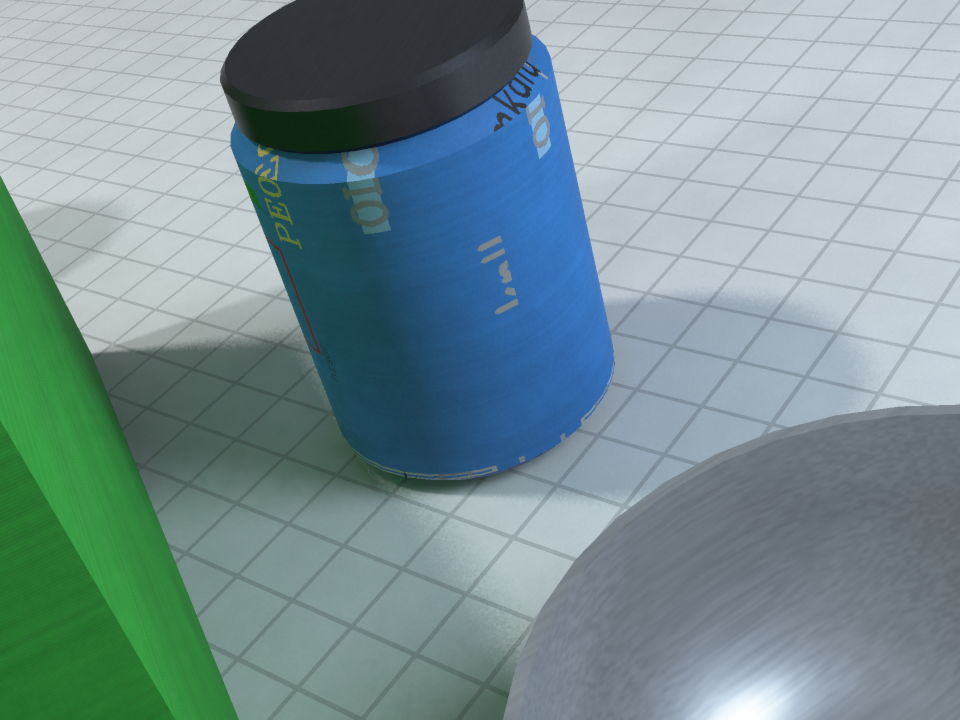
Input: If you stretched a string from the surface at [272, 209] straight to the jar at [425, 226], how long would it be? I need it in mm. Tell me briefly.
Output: They're about 42mm apart.
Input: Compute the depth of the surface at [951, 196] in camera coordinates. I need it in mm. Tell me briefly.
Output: I'd estimate 446mm.
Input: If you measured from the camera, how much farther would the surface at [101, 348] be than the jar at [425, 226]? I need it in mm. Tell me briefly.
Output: That's about 163mm.
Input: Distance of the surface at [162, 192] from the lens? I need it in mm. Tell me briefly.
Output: Approximately 587mm.
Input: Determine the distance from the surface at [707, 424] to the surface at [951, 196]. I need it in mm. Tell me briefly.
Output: Just about 133mm.
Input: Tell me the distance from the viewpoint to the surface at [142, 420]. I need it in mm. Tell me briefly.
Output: That's 452mm.
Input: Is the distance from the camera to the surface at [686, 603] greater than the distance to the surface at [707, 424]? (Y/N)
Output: N.
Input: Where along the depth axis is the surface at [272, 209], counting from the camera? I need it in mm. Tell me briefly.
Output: Close to 344mm.
